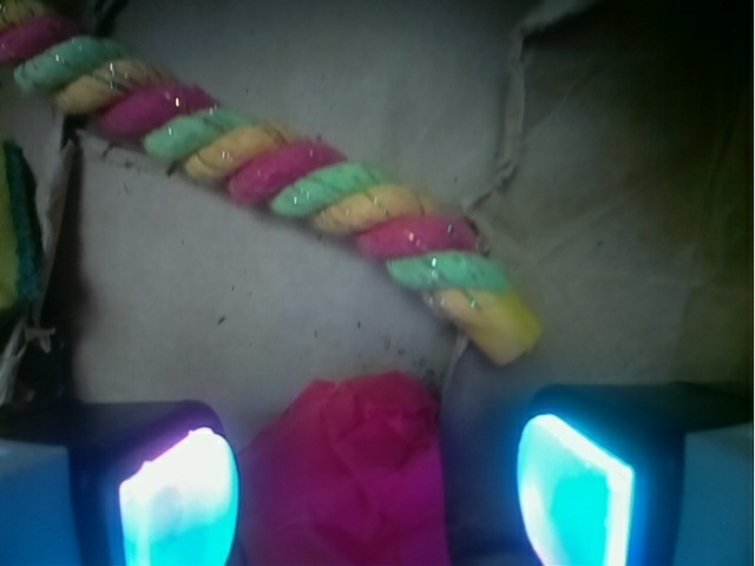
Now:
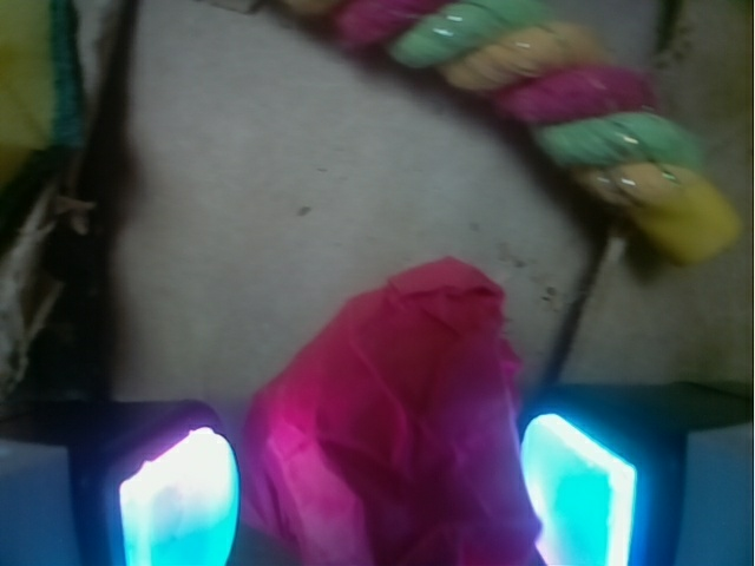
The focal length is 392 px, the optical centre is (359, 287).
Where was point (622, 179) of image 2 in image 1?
[441, 301]
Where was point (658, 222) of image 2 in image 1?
[471, 333]
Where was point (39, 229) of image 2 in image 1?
[14, 355]
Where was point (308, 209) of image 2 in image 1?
[224, 319]
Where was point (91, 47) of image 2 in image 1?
[45, 214]
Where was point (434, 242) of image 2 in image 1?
[325, 339]
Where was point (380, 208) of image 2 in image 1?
[279, 316]
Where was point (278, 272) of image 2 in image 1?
[203, 371]
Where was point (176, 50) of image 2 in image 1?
[113, 203]
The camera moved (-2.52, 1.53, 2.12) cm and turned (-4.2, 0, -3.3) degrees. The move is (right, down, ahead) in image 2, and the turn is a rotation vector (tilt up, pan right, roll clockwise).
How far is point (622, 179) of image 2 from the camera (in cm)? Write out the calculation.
Match in image 1: (441, 301)
Lens distortion: too large to triangulate
Estimated depth ≈ 6.0 cm
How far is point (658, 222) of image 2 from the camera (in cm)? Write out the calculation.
Match in image 1: (471, 333)
Lens distortion: too large to triangulate
Estimated depth ≈ 5.9 cm
